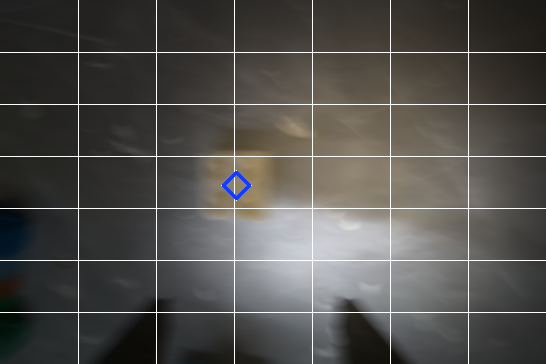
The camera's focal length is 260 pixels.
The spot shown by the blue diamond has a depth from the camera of 5.1 in.
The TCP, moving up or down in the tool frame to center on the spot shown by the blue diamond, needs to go 0.9 in up.
